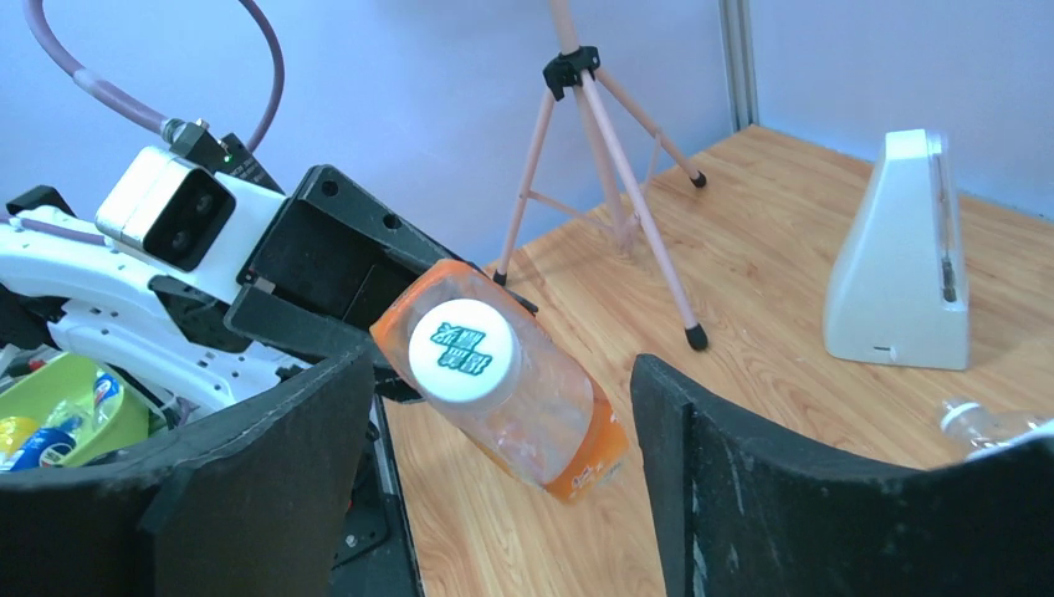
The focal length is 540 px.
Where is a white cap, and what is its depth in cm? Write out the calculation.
Pixel: (462, 338)
Opposite edges: (409, 354), (518, 354)
Apparent size = 518 - 409 = 109 px
Real size ~ 3.0 cm
Distance = focal length * real size / apparent size = 540 * 3.0 / 109 = 14.9 cm
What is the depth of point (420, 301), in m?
0.20
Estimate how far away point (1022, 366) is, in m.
0.43
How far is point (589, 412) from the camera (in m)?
0.18
